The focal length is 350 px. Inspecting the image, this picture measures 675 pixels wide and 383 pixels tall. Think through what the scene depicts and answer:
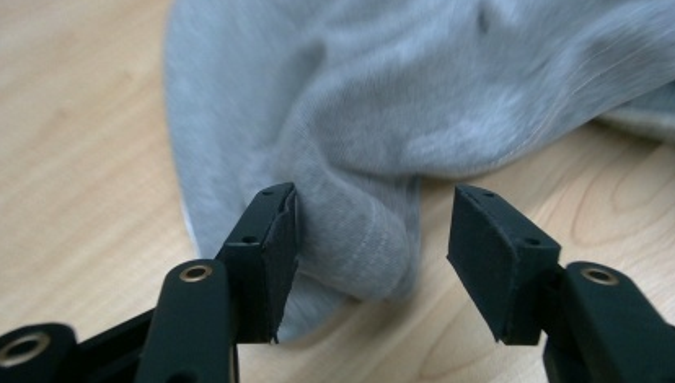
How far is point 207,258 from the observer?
138 mm

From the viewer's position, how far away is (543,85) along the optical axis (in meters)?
0.116

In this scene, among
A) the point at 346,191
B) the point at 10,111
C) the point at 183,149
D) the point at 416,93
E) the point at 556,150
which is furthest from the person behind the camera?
the point at 10,111

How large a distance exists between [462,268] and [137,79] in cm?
20.8

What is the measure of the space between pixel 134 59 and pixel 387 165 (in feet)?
0.632

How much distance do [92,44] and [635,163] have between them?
0.305 meters

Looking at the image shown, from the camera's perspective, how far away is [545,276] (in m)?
0.068

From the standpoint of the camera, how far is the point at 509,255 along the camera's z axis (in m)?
0.070

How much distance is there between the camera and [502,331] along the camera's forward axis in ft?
0.238

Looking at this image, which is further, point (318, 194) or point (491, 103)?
point (491, 103)

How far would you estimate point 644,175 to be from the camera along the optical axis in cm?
13.7

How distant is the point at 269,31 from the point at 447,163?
5.00 inches

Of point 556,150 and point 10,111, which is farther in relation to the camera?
point 10,111

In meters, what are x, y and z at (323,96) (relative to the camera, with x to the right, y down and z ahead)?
(-0.004, -0.025, 0.094)

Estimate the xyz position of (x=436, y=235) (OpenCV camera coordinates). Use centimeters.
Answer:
(3.8, 1.7, 13.8)

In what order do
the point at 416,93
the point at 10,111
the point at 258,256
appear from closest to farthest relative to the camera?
the point at 258,256 → the point at 416,93 → the point at 10,111

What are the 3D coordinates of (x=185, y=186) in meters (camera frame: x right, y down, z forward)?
(-0.070, -0.002, 0.163)

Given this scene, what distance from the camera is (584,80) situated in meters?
0.118

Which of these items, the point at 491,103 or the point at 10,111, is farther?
the point at 10,111

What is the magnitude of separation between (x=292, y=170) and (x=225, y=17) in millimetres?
140

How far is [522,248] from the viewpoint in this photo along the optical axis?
6.7 centimetres

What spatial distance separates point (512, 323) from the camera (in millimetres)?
71

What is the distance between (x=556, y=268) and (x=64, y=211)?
206 millimetres
